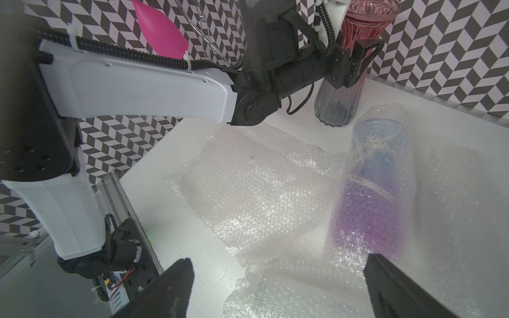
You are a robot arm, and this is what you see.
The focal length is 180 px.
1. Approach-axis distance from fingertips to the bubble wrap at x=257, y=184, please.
It's 11.7 inches.
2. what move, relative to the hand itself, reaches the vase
Travel 7.1 inches right, 6.5 inches up and 12.3 inches forward.
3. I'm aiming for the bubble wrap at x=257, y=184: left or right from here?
The answer is left.
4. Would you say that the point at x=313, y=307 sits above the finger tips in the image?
No.
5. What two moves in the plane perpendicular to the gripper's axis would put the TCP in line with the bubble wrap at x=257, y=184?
In the tool frame, pointing the fingers straight at the bubble wrap at x=257, y=184 calls for a shift of 0.5 inches left and 5.7 inches down.
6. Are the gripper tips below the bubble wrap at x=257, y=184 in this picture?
Yes.
